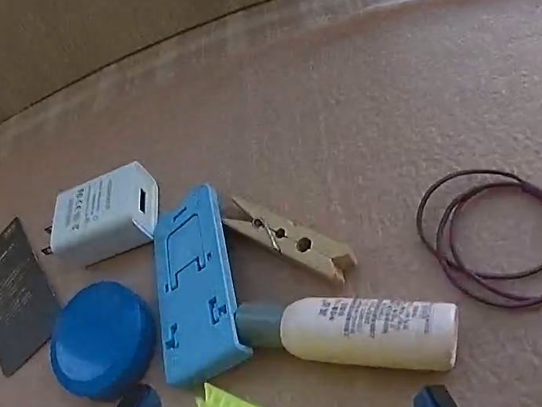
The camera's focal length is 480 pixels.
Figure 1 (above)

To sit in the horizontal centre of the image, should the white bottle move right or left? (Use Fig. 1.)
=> Left
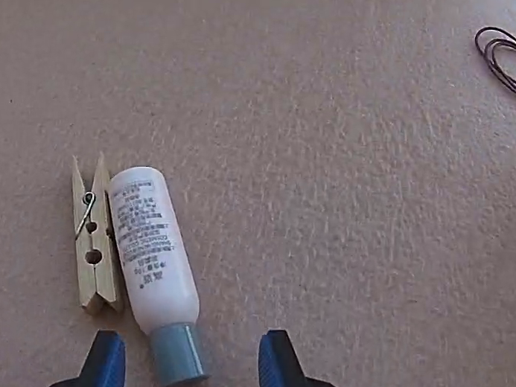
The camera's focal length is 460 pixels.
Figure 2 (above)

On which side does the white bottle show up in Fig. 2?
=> Left
